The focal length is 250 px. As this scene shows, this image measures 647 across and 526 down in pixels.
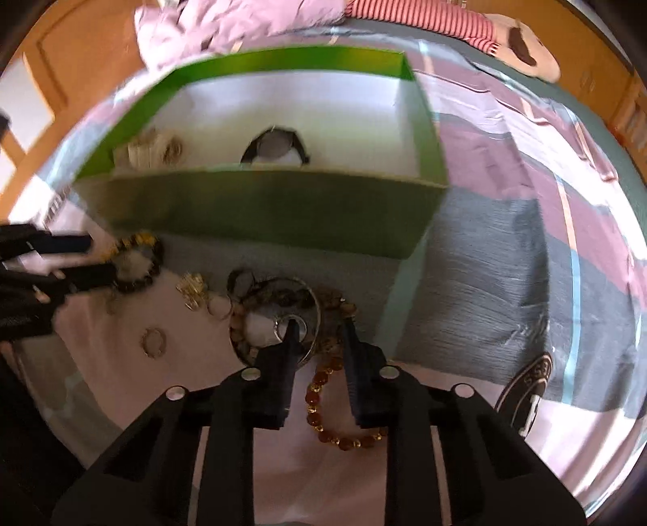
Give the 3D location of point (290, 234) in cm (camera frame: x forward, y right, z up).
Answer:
(15.3, -1.8, 1.8)

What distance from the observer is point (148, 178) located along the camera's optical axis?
113 millimetres

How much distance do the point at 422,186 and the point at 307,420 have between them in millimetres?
134

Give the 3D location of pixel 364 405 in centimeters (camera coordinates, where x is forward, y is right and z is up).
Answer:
(6.6, 1.4, -4.3)

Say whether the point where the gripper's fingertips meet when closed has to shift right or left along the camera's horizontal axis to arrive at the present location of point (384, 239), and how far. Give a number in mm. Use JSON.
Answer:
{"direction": "right", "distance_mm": 37}

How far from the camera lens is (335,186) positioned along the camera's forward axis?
0.11 metres

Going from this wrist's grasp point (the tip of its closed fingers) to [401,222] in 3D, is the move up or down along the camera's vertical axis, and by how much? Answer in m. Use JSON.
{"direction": "up", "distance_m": 0.058}

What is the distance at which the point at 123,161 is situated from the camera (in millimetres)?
177

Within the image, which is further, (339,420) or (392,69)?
(392,69)

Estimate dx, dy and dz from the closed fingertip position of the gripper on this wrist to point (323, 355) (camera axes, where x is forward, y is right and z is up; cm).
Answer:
(0.9, 0.1, -1.7)

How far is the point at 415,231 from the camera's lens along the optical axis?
131mm

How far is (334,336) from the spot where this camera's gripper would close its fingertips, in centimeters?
1.5

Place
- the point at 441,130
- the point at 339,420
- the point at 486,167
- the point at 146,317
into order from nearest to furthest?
the point at 339,420, the point at 146,317, the point at 486,167, the point at 441,130

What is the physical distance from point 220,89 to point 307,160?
0.630 feet

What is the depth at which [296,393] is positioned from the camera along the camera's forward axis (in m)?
0.13

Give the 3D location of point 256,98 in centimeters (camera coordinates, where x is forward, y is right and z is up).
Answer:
(25.1, -7.8, 20.4)

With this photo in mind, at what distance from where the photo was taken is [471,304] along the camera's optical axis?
0.14 metres

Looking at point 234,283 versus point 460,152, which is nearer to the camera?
point 234,283

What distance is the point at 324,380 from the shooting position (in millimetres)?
130

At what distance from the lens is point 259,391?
0.07m

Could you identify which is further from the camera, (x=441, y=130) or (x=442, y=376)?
(x=441, y=130)

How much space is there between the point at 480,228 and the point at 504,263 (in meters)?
0.04

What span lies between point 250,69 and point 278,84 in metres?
0.04

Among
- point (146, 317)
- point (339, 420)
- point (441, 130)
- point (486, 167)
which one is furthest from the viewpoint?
point (441, 130)

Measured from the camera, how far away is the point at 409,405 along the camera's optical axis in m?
0.06

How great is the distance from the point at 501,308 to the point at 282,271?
157mm

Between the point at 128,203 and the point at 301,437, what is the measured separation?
7.67 inches
